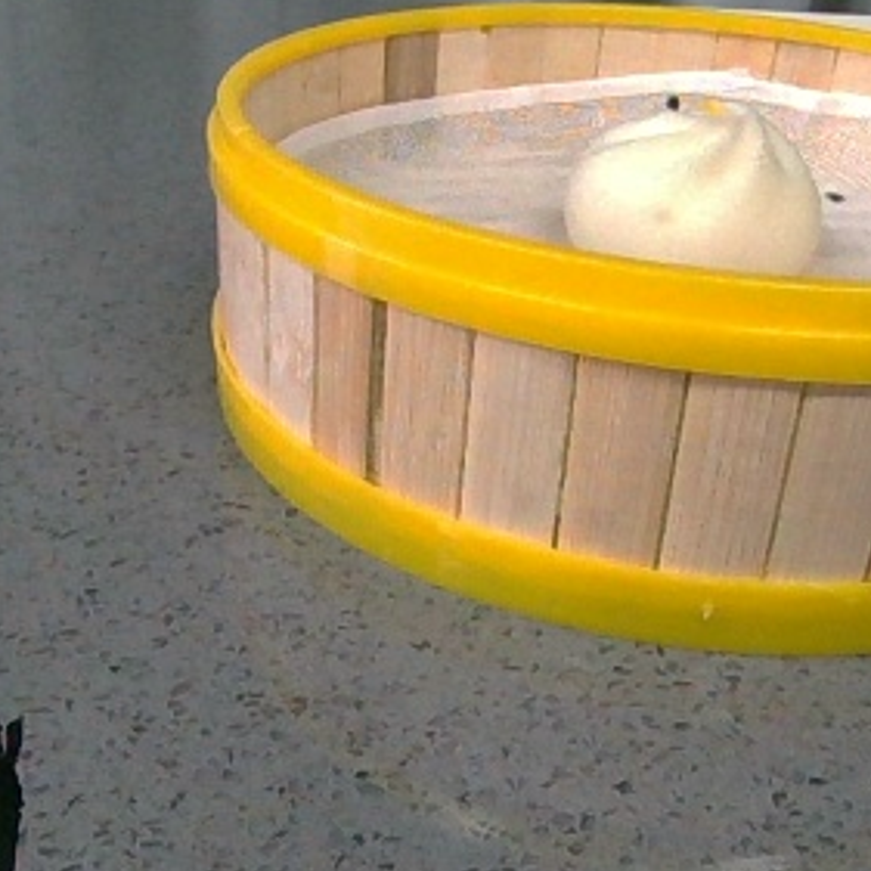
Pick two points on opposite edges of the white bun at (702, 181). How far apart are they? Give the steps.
Real span ≈ 5.5 cm
Endpoints: (578, 163), (824, 199)
Span in pixels = √((824 - 578)² + (199 - 163)²) = 249 px
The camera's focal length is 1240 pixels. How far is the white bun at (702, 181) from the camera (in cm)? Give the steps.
Depth = focal length × real span / span in pixels = 1240 × 5.5 / 249 = 27.4 cm
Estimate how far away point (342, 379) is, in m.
0.22
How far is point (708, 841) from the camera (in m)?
0.18
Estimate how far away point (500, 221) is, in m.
0.32
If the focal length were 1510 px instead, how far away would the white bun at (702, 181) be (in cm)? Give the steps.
Depth = focal length × real span / span in pixels = 1510 × 5.5 / 249 = 33.4 cm
